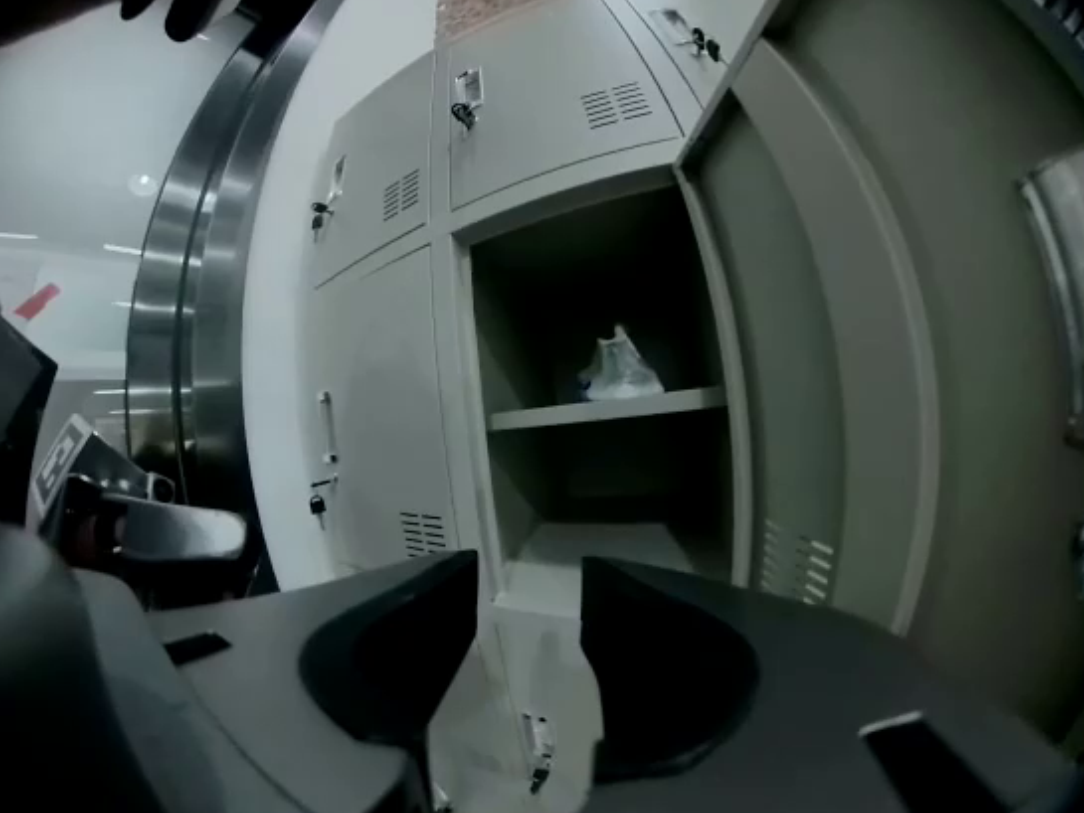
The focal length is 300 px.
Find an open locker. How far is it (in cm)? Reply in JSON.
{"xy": [581, 263], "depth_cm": 43.0}
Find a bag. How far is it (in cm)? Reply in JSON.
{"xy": [619, 364], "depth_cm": 34.1}
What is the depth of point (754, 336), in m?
0.196
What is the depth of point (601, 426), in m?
0.652
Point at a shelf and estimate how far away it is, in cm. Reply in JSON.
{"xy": [601, 410], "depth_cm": 30.5}
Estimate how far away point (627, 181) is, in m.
0.243
